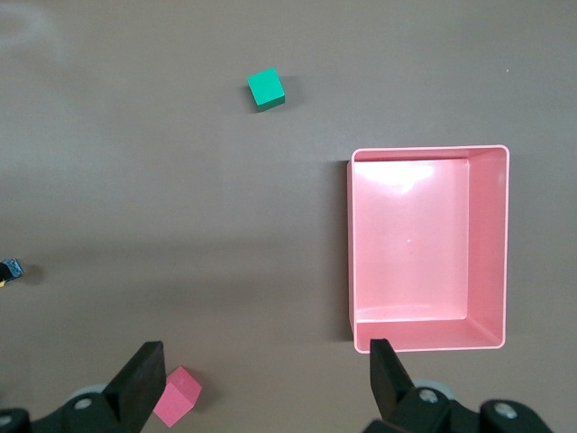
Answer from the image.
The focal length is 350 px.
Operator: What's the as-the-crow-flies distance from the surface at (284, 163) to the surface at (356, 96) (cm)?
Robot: The straight-line distance between the surface at (284, 163) and the surface at (356, 96) is 17.4 cm.
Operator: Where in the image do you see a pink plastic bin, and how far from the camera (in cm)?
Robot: (486, 336), 57.9 cm
